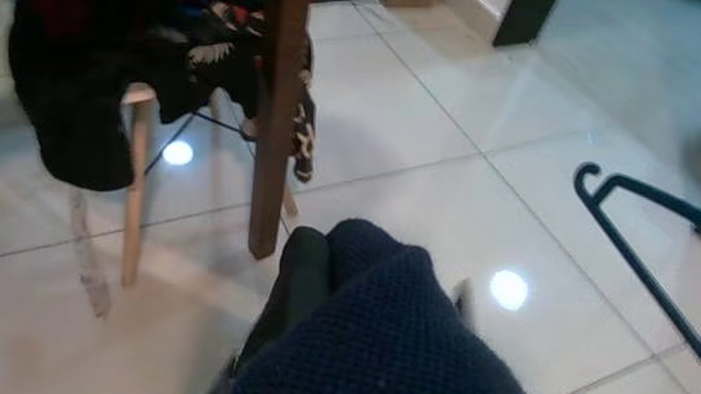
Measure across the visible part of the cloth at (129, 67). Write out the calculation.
Real span ~ 33.1 cm
Edge pixels: (15, 79), (263, 55)
Apparent span = sqrt((263 - 15)**2 + (79 - 55)**2) = 249 px
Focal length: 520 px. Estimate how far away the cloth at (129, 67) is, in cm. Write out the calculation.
Depth = focal length * real span / apparent span = 520 * 33.1 / 249 = 69.1 cm
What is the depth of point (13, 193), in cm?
97.9
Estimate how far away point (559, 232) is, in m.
1.096
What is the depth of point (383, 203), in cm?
108.5
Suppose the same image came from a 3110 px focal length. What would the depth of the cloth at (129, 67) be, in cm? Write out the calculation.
Depth = focal length * real span / apparent span = 3110 * 33.1 / 249 = 413.4 cm
